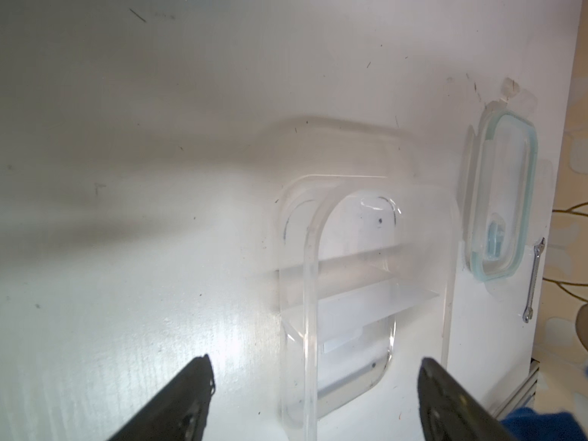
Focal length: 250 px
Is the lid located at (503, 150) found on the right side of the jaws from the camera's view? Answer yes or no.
Yes
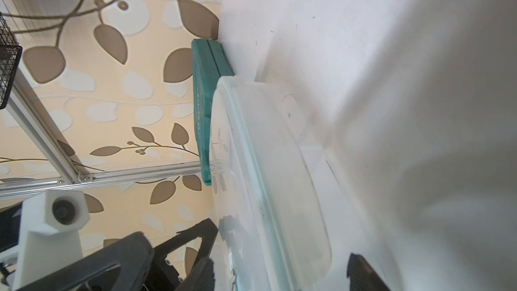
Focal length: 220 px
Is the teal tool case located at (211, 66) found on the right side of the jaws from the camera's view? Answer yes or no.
No
